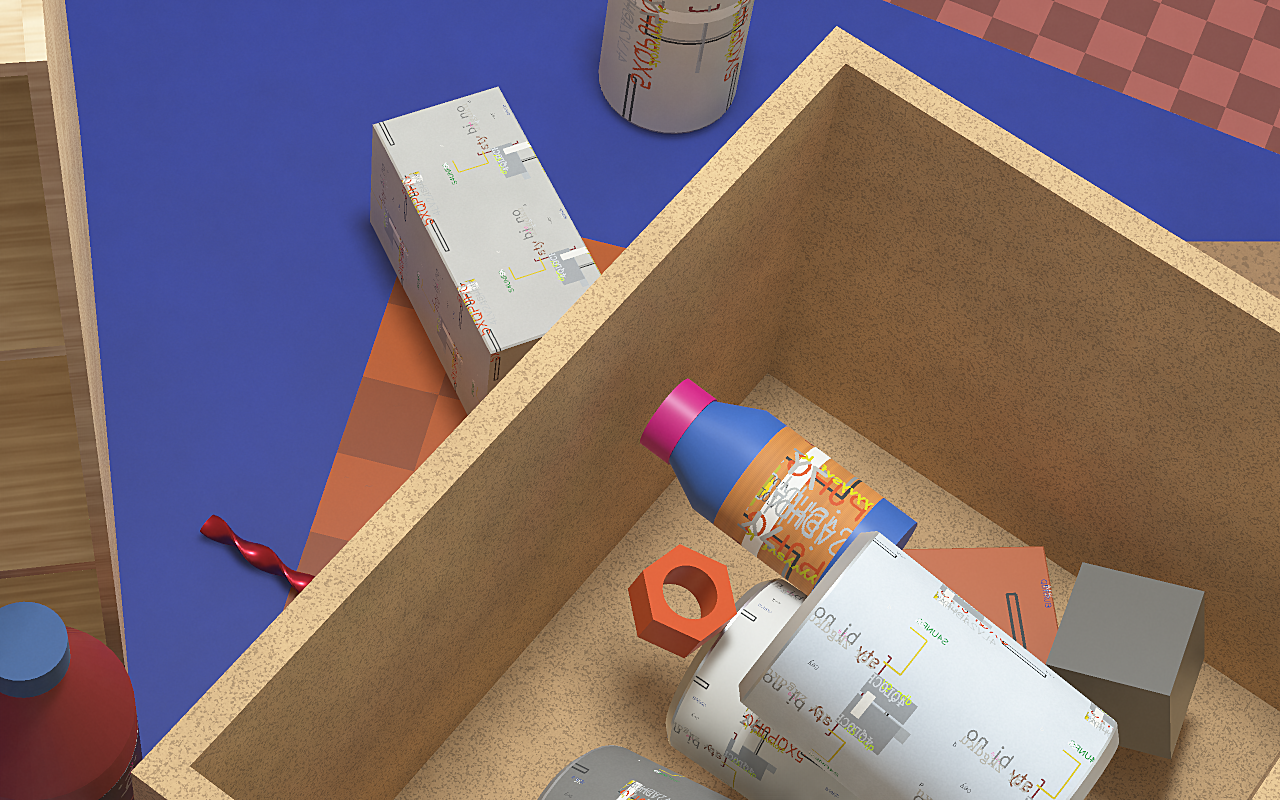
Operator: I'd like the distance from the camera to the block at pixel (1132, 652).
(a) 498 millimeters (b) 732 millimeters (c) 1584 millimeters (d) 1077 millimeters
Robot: d
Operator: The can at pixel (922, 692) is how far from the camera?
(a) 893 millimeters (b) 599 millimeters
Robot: a
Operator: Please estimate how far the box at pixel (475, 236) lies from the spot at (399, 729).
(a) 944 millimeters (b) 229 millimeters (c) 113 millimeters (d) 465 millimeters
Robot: b
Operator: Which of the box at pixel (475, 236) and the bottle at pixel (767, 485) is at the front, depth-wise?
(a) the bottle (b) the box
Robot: a
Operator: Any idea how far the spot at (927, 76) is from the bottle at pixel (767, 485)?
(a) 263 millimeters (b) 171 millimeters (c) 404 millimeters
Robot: c
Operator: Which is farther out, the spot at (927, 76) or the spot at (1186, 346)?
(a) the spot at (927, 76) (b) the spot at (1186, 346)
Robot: a
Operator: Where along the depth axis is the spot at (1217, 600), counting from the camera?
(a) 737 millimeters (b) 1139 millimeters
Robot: b
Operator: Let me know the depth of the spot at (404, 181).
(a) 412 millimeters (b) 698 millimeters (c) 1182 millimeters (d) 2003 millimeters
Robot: c
